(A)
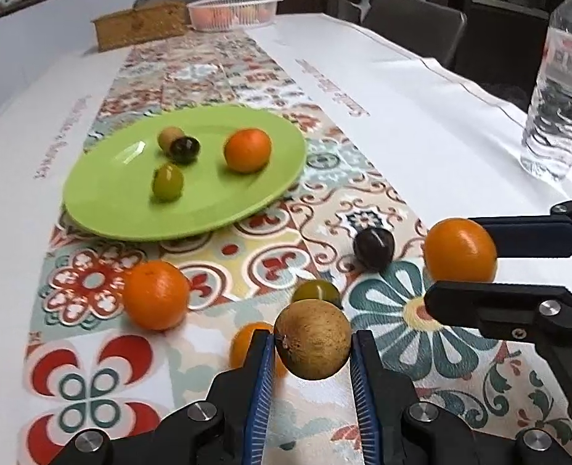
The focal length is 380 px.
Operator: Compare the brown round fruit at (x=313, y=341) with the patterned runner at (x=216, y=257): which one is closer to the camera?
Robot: The brown round fruit
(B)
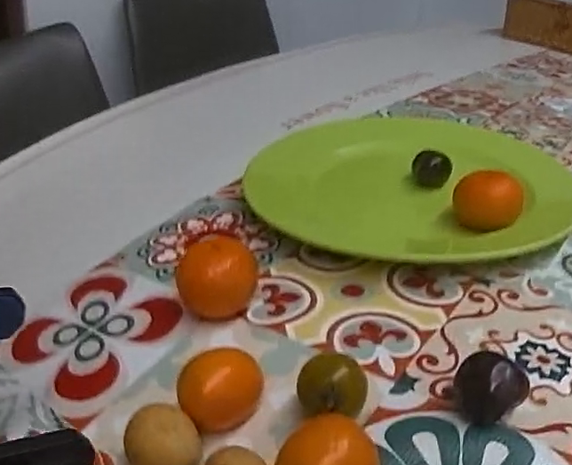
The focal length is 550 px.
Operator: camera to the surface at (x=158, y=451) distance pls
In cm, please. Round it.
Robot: 17 cm
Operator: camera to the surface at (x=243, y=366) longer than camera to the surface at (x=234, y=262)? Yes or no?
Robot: No
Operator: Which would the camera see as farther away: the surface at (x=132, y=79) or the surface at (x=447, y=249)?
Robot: The surface at (x=132, y=79)
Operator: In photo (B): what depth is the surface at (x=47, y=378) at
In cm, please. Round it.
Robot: 24 cm
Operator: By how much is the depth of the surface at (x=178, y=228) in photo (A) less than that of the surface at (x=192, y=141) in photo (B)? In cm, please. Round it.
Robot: 25 cm
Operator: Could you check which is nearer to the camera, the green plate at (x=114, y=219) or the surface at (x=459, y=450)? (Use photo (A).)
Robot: The surface at (x=459, y=450)
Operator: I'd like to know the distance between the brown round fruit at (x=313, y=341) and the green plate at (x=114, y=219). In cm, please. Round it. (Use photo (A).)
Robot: 21 cm
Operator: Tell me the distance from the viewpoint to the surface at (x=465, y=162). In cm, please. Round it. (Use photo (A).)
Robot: 35 cm
